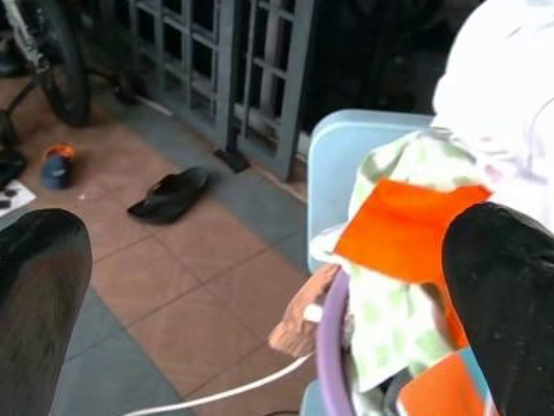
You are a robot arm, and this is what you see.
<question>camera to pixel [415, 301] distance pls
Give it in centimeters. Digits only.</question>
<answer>30.4</answer>
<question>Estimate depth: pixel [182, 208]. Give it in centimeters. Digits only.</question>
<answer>127.9</answer>
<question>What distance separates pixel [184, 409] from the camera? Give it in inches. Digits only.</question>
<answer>37.4</answer>
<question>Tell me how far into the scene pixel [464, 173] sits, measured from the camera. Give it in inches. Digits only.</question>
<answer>12.8</answer>
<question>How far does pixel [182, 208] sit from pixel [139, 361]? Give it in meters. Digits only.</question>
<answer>0.388</answer>
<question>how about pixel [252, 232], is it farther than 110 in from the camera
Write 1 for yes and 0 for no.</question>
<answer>0</answer>
